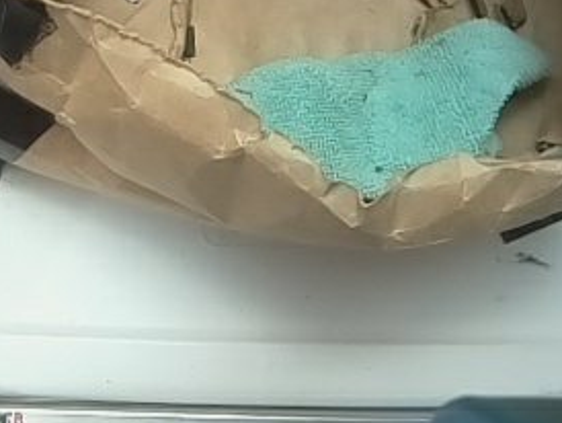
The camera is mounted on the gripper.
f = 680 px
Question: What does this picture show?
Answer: It shows a turquoise textured cloth lying in a crumpled brown paper bag on a white surface.

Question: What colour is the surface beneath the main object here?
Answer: White.

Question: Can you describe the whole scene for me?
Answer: A crumpled brown paper bag with some black markings fills the top of the view, and a turquoise cloth with a nubby texture sits in its opening. Below it is a plain white surface with a few small dark marks. A shiny strip runs along the bottom edge, with a blurry blue-grey shape in the lower right corner.

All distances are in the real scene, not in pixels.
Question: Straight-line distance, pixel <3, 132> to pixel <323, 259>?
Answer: Just about 14.0 centimeters.

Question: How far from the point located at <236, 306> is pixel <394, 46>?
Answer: Looks like 13.2 centimeters.

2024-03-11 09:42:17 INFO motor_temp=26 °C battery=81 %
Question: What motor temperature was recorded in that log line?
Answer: The log line recorded a motor temperature of 26 °C.

